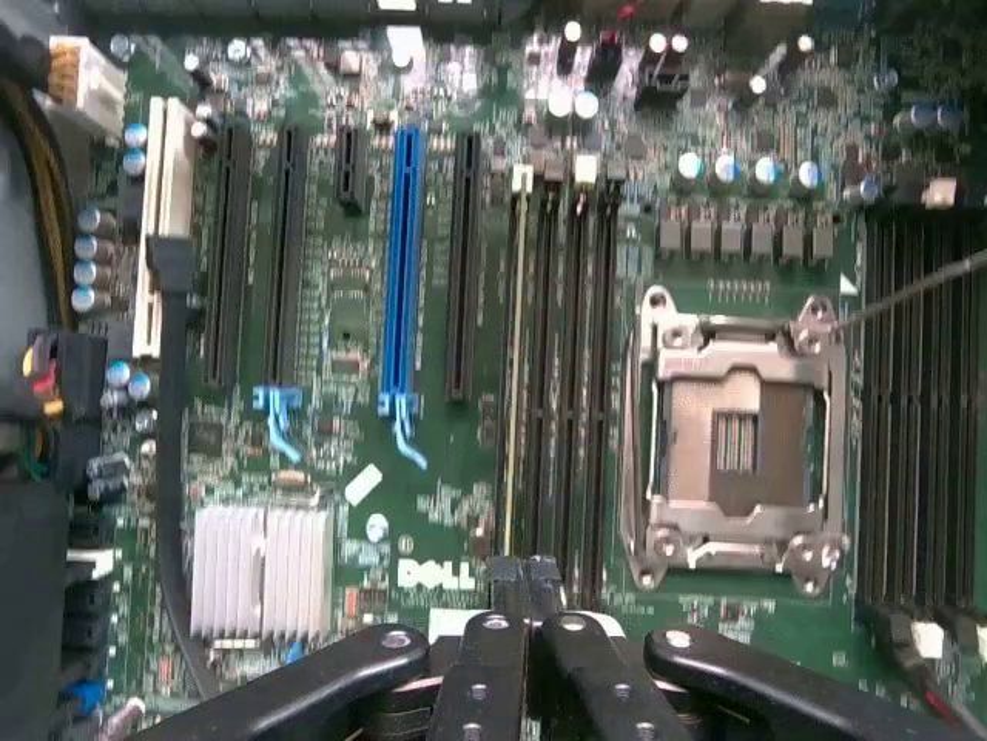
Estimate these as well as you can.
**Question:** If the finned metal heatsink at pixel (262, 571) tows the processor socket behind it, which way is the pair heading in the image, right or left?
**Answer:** left

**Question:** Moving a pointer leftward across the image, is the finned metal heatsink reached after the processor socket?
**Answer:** yes

